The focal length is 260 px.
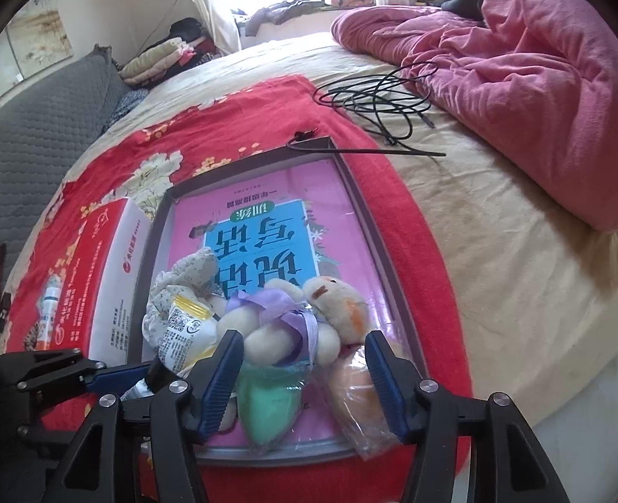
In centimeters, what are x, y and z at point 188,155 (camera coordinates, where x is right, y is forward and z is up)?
(-21.7, 41.1, 17.7)

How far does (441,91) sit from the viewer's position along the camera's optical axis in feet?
1.09

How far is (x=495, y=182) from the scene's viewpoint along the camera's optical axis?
0.818ft

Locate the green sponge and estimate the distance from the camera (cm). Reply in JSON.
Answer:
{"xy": [270, 401], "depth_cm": 12.9}

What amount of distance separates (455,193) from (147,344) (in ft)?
1.16

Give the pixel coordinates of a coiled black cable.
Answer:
(379, 95)

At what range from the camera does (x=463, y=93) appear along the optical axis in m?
0.28

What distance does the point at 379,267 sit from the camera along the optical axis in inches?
7.98

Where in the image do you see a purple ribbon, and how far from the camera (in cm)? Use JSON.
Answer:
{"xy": [295, 323], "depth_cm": 13.0}

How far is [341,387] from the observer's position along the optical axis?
122 mm

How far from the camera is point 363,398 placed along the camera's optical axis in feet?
0.38

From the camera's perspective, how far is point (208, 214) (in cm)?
29.0

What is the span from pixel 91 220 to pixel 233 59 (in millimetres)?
1350

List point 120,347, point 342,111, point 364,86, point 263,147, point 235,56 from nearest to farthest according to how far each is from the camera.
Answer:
point 120,347
point 263,147
point 342,111
point 364,86
point 235,56

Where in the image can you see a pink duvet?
(533, 78)

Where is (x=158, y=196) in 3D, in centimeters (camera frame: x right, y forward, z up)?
(-23.7, 35.3, 9.0)

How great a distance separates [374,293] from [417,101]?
0.42 m

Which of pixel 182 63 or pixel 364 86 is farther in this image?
pixel 182 63

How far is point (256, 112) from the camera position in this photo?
46.5 cm

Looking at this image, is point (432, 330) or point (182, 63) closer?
point (432, 330)

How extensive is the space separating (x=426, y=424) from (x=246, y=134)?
455 millimetres
